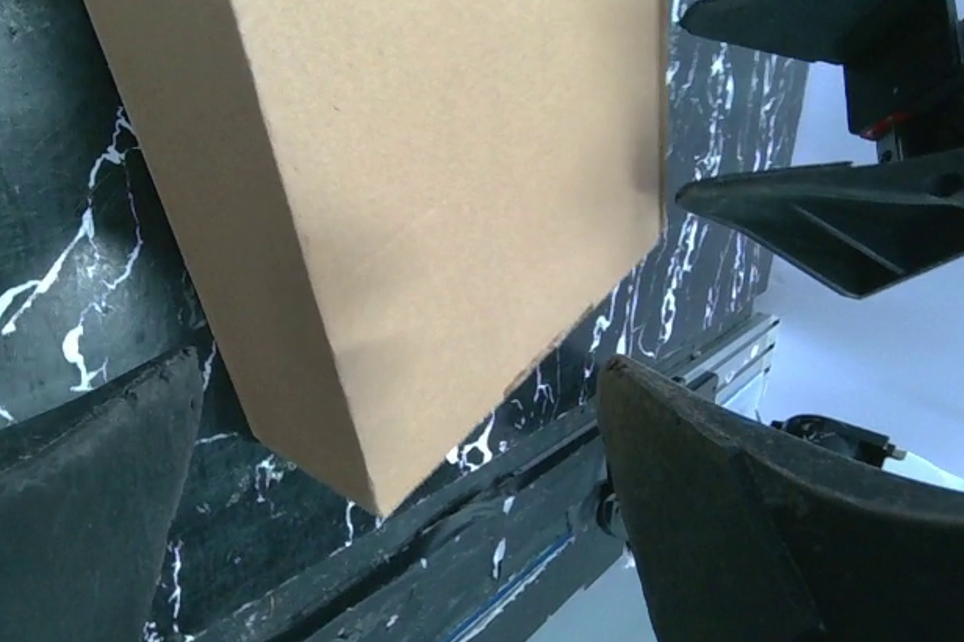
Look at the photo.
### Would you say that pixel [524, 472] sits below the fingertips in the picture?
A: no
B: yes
B

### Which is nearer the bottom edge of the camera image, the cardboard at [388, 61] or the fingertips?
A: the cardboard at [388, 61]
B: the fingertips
B

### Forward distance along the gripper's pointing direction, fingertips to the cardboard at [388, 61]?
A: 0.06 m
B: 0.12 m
A

